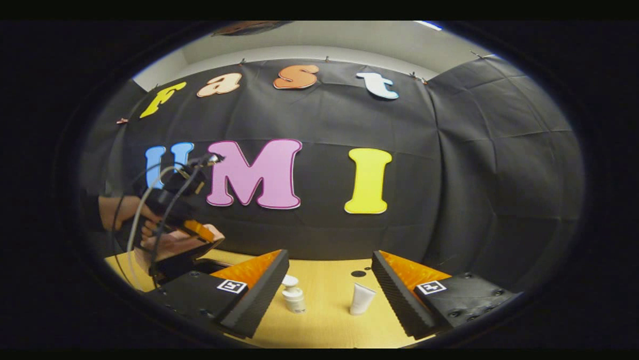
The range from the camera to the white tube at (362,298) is thirty centimetres.
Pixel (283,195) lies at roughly sixty-one centimetres from the camera.
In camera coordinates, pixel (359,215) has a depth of sixty-four centimetres.
